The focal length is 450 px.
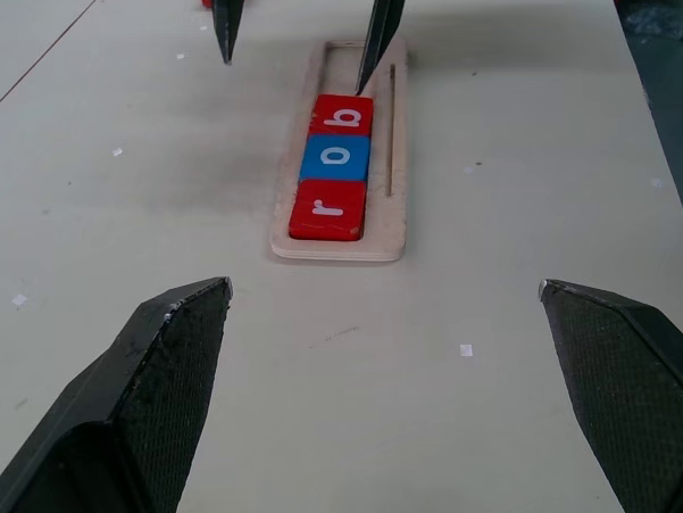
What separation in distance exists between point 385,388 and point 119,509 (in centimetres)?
10.6

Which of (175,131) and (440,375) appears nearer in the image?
(440,375)

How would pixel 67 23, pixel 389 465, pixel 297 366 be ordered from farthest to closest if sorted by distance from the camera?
pixel 67 23 → pixel 297 366 → pixel 389 465

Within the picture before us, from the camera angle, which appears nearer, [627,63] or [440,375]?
[440,375]

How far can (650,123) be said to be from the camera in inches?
9.11

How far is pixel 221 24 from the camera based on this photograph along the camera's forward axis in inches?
8.24

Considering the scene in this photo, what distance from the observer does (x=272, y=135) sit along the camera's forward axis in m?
0.236

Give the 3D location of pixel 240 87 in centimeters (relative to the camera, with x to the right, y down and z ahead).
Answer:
(-5.9, -9.9, 26.2)

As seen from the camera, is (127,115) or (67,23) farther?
(67,23)

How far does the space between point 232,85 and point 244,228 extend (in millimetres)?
109

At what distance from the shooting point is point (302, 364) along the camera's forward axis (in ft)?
0.533

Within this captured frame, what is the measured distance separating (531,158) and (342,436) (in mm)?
159

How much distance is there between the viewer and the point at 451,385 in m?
0.155

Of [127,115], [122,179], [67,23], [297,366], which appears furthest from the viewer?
[67,23]

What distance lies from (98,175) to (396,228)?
15.1 cm

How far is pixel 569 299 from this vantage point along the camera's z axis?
0.089 m

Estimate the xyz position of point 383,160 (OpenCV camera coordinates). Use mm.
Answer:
(20, -45, 215)

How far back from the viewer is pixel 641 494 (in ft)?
0.224

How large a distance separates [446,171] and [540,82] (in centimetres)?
9.3

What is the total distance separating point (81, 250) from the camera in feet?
0.647

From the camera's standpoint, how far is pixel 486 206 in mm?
202

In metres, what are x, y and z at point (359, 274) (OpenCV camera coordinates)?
(0.008, 0.008, 0.184)

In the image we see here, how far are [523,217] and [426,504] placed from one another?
4.92 inches
